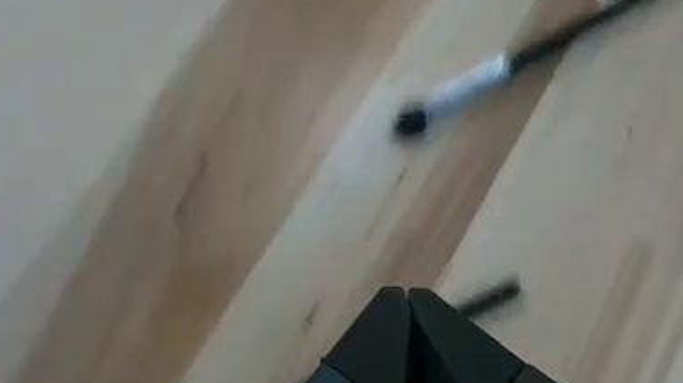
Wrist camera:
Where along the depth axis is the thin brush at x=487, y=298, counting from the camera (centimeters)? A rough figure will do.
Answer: Close to 16 centimeters.
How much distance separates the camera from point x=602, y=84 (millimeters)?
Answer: It's 180 millimeters away.
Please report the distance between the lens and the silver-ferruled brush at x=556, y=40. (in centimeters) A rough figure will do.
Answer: Roughly 18 centimeters from the viewpoint.
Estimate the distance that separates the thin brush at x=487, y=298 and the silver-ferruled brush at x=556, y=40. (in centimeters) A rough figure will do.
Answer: The distance is about 8 centimeters.
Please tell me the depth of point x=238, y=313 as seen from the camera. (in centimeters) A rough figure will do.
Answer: Approximately 14 centimeters.
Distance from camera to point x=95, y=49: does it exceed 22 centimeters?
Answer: No.
